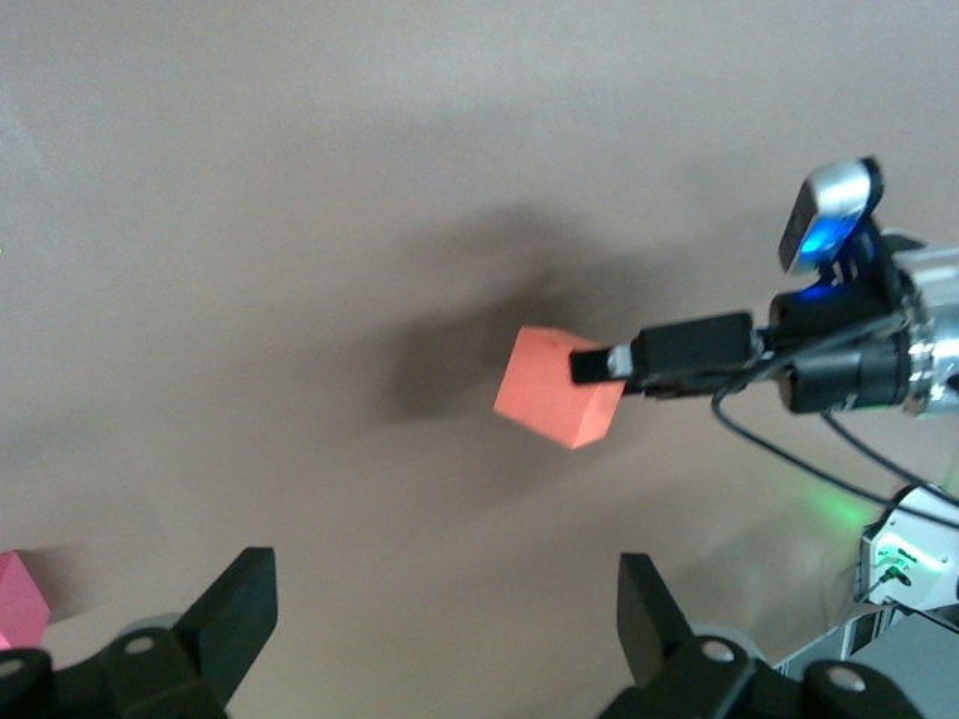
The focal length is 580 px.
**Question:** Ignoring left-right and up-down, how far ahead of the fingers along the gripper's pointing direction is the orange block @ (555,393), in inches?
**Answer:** Approx. 8.7 in

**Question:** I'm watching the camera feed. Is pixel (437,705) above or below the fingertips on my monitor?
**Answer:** Below

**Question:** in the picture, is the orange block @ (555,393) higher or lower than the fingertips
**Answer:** Higher

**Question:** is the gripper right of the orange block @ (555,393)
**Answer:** No

